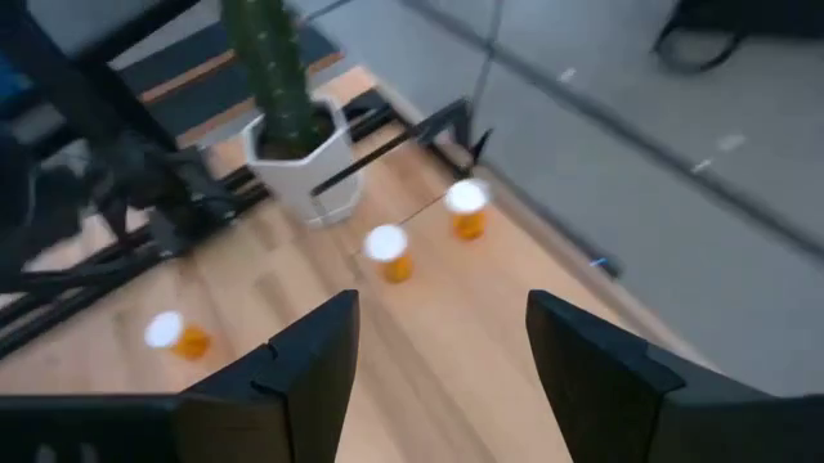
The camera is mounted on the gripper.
Along the line the hand is pointing, how far ahead of the fingertips does the round white cap at (468, 197) lie?

Roughly 36.5 centimetres.

Right or left: which way to slide the gripper toward the round white cap at (468, 197)?

Right.

